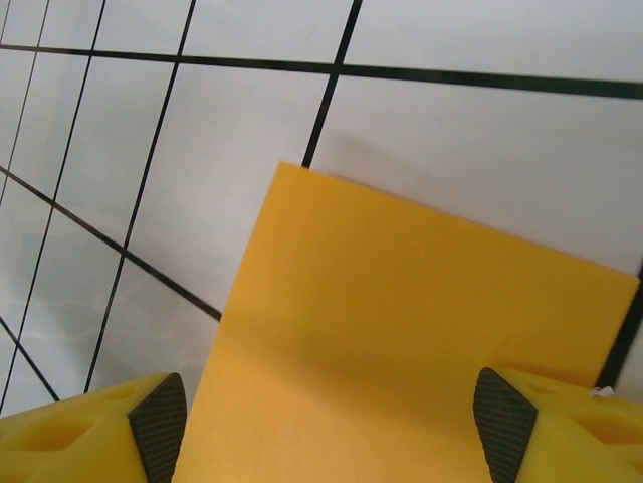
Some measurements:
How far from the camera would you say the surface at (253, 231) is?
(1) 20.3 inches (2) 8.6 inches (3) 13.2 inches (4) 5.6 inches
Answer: (4)
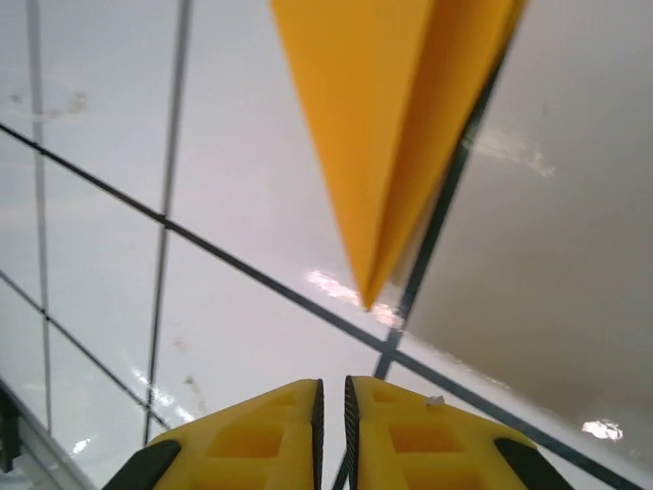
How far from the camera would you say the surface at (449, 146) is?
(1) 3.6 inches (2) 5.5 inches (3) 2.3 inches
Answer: (1)
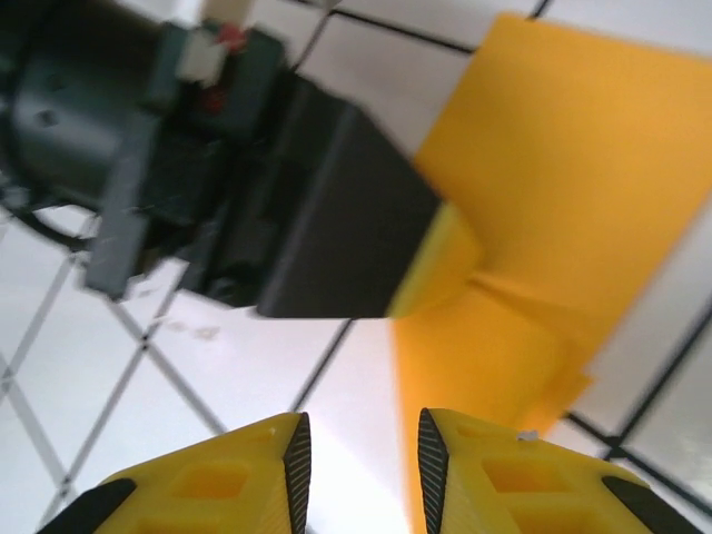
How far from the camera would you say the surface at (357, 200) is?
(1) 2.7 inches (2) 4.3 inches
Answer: (2)
